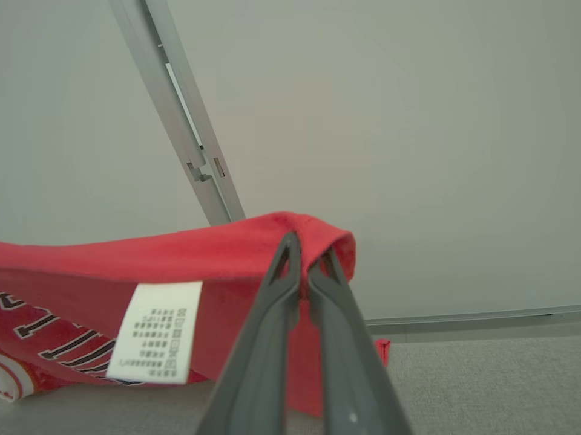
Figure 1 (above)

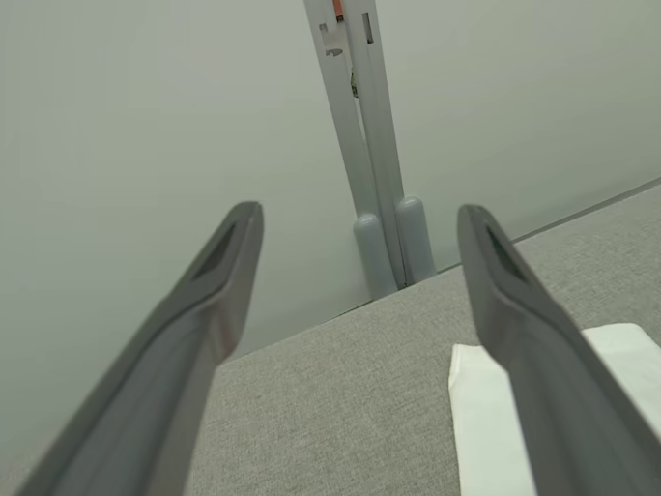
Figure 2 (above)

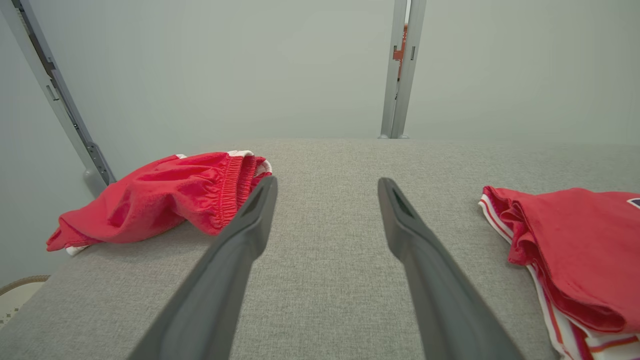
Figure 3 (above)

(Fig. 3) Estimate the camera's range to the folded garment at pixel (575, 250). 19.1 cm or so.
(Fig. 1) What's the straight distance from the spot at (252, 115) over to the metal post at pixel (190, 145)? Looks like 11.8 cm.
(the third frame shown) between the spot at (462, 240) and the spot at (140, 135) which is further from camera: The spot at (140, 135) is farther.
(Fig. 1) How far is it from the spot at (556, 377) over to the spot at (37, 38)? Just about 76.3 cm.
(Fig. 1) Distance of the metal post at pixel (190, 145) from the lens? About 49.1 cm from the camera.
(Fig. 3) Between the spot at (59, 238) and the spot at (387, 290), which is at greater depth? The spot at (59, 238) sits farther back.
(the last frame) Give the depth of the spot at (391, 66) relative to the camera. Looks like 68.4 cm.
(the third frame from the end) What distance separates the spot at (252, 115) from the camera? 45.3 cm, roughly.
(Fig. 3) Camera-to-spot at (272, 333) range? Close to 18.0 cm.
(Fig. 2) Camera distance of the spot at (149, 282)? That's 59.9 cm.
